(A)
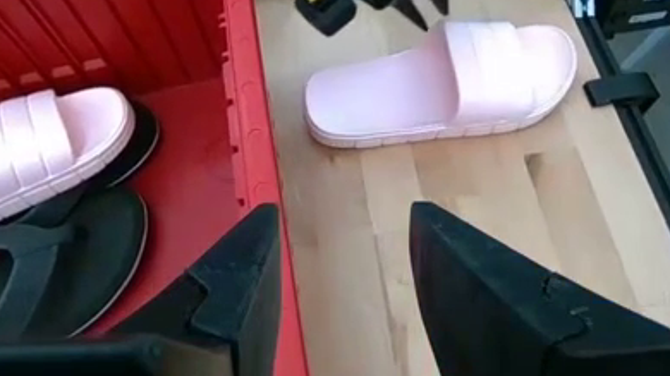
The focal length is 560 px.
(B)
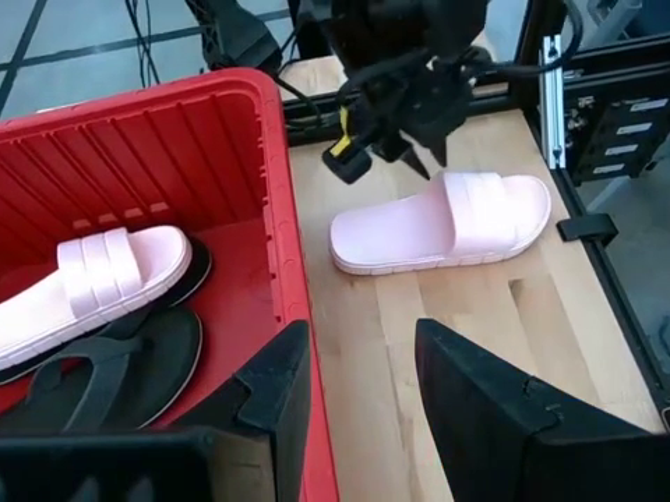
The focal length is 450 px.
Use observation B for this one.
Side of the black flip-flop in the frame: left.
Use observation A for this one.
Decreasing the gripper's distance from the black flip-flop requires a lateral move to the left.
